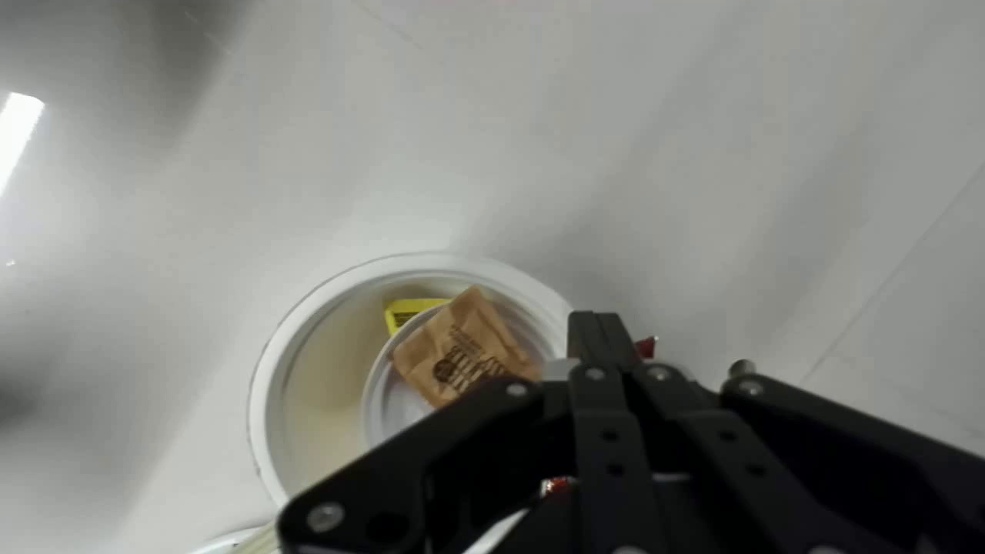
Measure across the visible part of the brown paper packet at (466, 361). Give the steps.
Real size ≈ 4.6 cm
Edge pixels: (422, 397), (509, 327)
Apparent size = √((509 - 422)² + (397 - 327)²) = 112 px
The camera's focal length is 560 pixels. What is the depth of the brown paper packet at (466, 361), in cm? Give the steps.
Depth = focal length · real size / apparent size = 560 · 4.6 / 112 = 23.0 cm
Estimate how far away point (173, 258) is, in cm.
26.6
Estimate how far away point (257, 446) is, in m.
0.23
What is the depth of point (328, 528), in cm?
8.4
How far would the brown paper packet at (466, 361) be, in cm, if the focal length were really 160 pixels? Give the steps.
Depth = focal length · real size / apparent size = 160 · 4.6 / 112 = 6.6 cm
